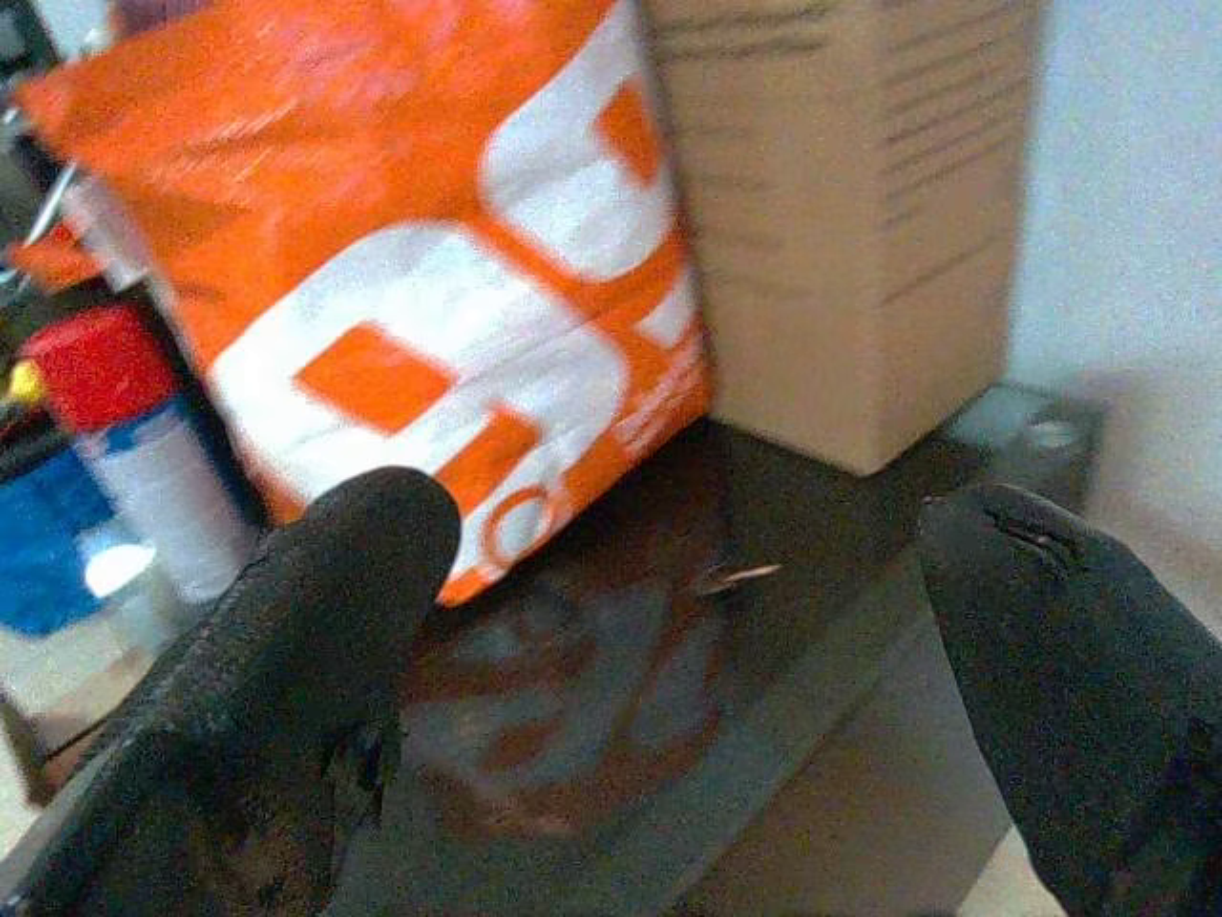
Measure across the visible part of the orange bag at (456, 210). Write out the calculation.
Actual size ≈ 29.2 cm
Edge pixels: (204, 368), (648, 91)
Apparent size = √((648 - 204)² + (368 - 91)²) = 523 px
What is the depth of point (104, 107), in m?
0.340
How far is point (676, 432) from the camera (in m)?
0.594
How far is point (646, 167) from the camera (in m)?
0.454
